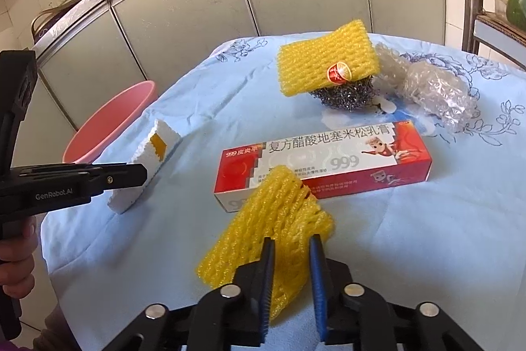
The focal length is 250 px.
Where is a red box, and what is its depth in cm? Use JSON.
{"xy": [353, 160], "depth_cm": 14.0}
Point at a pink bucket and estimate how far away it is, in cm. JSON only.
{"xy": [119, 113], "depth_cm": 42.3}
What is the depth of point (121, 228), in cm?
17.5
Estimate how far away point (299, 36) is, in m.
0.324
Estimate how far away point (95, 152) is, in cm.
26.2
